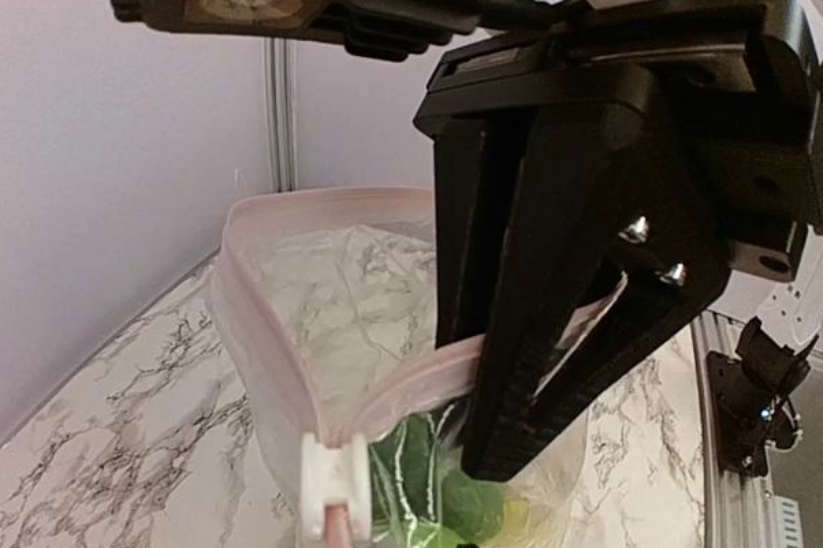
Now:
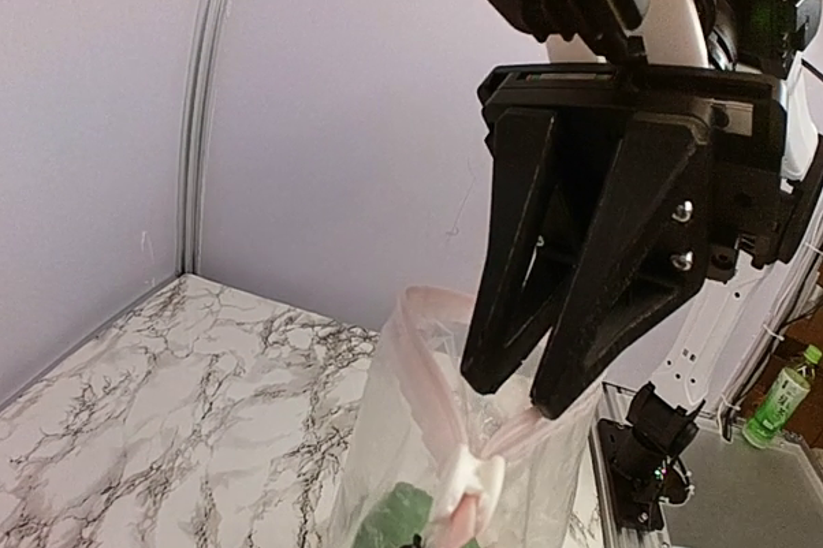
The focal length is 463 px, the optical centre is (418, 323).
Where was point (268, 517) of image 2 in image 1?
hidden
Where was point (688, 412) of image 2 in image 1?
[796, 351]
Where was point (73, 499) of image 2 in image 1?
[166, 431]
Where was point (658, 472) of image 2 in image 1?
[766, 412]
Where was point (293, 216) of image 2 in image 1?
[387, 142]
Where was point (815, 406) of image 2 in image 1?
out of view
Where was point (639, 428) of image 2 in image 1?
[748, 363]
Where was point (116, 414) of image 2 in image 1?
[212, 347]
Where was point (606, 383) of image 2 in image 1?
[713, 313]
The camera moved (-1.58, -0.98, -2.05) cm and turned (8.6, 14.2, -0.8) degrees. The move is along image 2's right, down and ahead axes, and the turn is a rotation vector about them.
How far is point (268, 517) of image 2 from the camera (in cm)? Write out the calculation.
Match in image 1: hidden, so can't triangulate
Estimated depth ≈ 39.8 cm
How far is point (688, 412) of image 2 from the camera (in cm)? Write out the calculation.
Match in image 1: (796, 351)
Lens distortion: too large to triangulate
Estimated depth ≈ 44.6 cm
